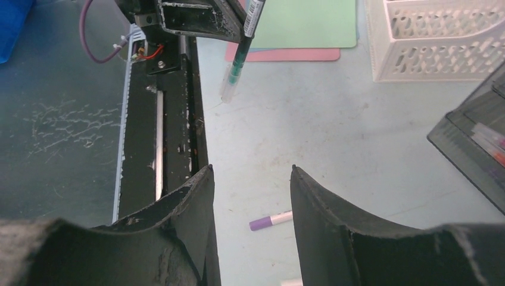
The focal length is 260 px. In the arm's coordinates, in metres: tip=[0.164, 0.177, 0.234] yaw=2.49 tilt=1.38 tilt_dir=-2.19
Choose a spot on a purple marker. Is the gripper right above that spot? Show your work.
Purple marker: at (274, 220)
Going straight down, the gripper lands at: (277, 232)
Gap right in the picture ~ -0.002 m
Gap up in the picture ~ 0.015 m
Picture right, in the arm's axes = (cos(yaw), sin(yaw)) = (cos(2.49), sin(2.49)) = (-0.795, 0.606)
Picture up, in the arm's axes = (-sin(yaw), cos(yaw)) = (-0.606, -0.795)
Move = gap right * picture right + gap up * picture up = -0.002 * (-0.795, 0.606) + 0.015 * (-0.606, -0.795) = (-0.007, -0.013) m
Goal = tip + move = (0.164, 0.177) + (-0.007, -0.013) = (0.157, 0.164) m
Length of the move = sqrt((-0.007)**2 + (-0.013)**2) = 0.015 m
Lined up (within 0.02 m)? 0.015 < 0.02, so yes
